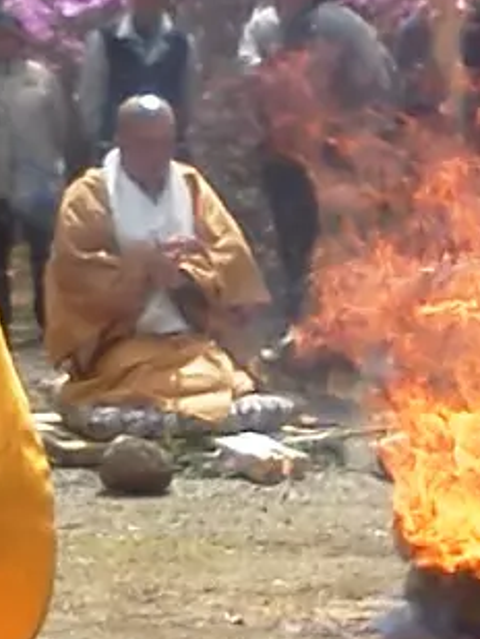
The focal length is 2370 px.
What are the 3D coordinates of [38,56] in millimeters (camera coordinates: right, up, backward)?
(-885, 1152, -10365)

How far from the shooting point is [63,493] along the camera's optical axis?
649 cm

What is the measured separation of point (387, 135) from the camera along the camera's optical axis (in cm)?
869

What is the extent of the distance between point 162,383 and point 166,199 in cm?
58

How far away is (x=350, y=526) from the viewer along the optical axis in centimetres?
601

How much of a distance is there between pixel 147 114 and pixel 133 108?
0.06 m

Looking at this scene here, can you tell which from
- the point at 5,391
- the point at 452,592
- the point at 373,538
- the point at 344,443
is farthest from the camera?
the point at 344,443

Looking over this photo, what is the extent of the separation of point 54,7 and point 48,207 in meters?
2.37

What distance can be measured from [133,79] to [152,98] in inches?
42.4

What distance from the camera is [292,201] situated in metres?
8.74

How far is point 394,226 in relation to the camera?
28.0 feet

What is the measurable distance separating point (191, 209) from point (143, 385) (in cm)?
58

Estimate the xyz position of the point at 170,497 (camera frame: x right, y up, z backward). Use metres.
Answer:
(-0.19, -0.48, -6.40)

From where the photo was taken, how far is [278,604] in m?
5.21

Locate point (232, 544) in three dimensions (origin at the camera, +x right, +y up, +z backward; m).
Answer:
(-0.02, -0.55, -5.82)

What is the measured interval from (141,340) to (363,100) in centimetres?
192

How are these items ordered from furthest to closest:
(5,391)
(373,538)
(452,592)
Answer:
1. (373,538)
2. (452,592)
3. (5,391)

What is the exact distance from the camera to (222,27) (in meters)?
11.0

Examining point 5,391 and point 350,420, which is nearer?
point 5,391

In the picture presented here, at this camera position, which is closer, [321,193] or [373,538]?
[373,538]

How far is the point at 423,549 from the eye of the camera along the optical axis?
4.94m

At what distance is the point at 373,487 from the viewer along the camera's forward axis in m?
6.53

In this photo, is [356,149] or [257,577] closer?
[257,577]
